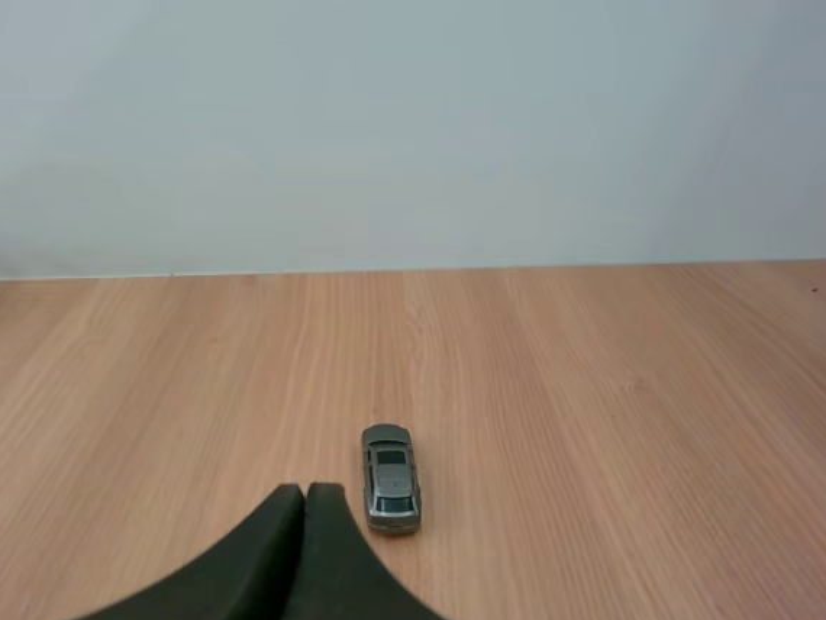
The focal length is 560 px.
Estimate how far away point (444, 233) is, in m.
0.469
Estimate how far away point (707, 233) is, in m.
0.469
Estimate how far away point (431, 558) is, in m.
0.252
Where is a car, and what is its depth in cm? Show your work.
Pixel: (391, 486)
Endpoints: (365, 480), (417, 478)
Size in pixels = √((417 - 365)² + (480 - 478)²) = 52 px
Physical size ≈ 2.5 cm
Distance = focal length × physical size / size in pixels = 560 × 2.5 / 52 = 26.9 cm
